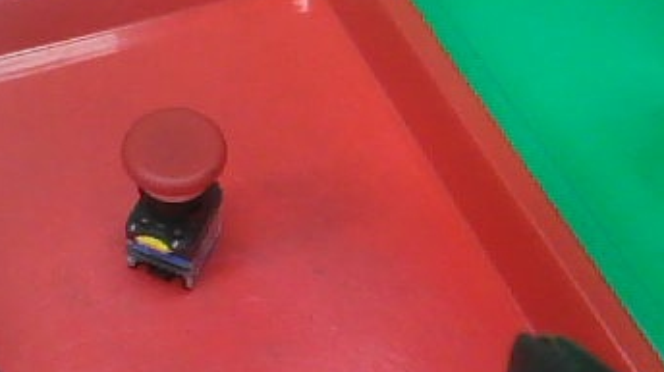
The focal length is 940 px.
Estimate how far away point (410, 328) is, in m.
0.391
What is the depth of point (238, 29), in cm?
48.3
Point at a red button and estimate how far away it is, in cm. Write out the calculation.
Pixel: (174, 153)
Edges: (122, 155), (224, 155)
Apparent size = 224 - 122 = 102 px
Real size ~ 3.7 cm
Distance = focal length * real size / apparent size = 940 * 3.7 / 102 = 34.1 cm
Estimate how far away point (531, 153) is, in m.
0.418
